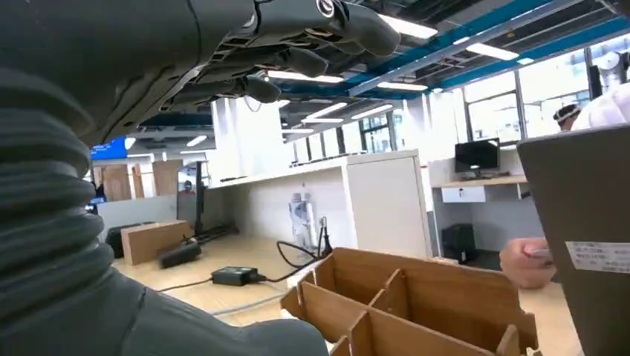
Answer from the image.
How far does point column 305, row 285 lie from the point of view of this shot? (Unit: inches)
Answer: 13.3 inches.
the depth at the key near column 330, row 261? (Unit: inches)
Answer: Not visible.
How much distance separates the camera from point column 455, row 302? (Unit: inches)
Answer: 10.2 inches.
